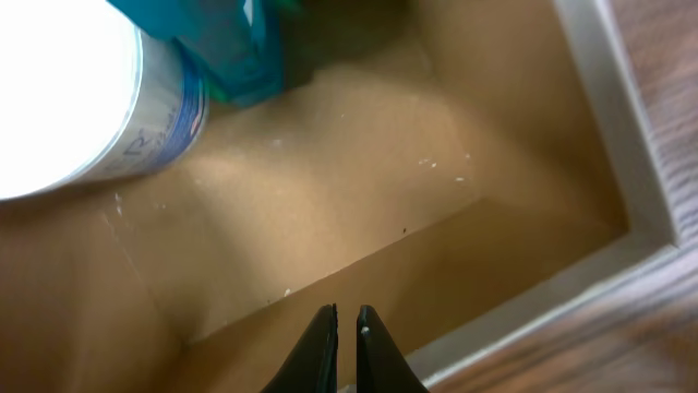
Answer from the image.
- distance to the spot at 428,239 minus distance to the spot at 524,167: 0.024 metres
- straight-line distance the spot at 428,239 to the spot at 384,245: 0.024 metres
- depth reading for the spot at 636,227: 0.123 metres
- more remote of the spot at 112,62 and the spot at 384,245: the spot at 384,245
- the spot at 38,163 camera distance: 0.095 metres
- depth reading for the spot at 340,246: 0.187 metres
